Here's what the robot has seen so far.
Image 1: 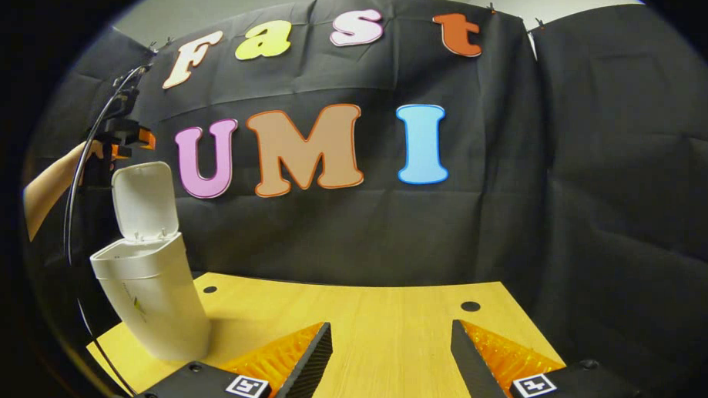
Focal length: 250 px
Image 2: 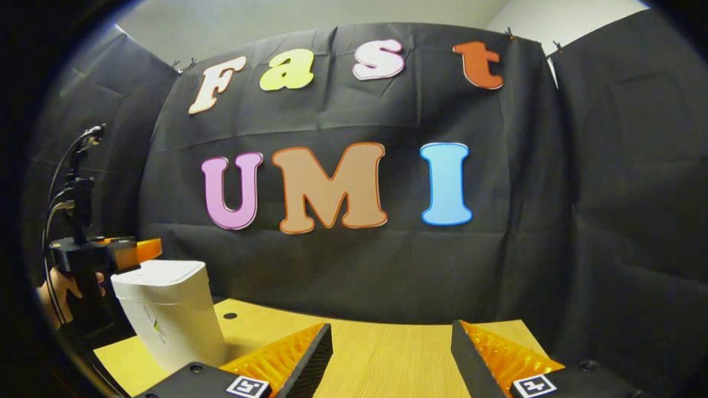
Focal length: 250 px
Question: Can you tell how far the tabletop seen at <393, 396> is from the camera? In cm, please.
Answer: 34.5

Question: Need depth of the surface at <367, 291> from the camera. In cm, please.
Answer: 75.4

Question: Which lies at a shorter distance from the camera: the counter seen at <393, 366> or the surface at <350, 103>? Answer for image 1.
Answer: counter seen at <393, 366>

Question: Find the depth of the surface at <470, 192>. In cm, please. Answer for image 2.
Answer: 68.9

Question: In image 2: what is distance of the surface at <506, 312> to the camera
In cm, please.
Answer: 63.0

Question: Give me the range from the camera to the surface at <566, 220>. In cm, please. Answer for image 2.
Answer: 59.3

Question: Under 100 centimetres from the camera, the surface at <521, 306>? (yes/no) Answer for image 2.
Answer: yes

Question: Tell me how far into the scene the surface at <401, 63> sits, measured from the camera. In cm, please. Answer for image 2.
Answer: 77.5

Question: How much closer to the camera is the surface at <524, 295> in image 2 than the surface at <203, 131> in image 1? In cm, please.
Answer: 17.9

